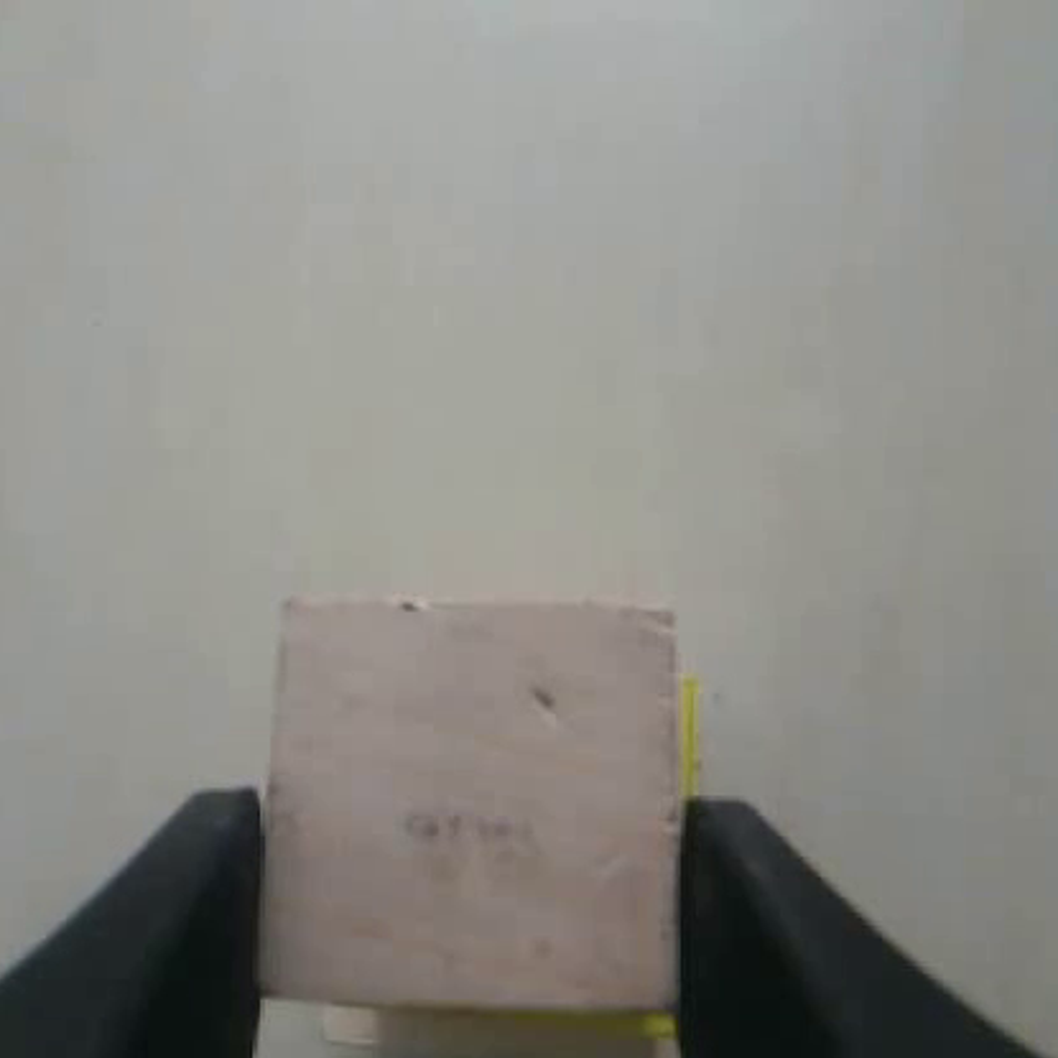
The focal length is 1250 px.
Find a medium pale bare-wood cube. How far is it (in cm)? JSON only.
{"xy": [442, 868], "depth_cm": 9.9}
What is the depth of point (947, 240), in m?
0.384
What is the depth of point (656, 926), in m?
0.125
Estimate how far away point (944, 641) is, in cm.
35.4
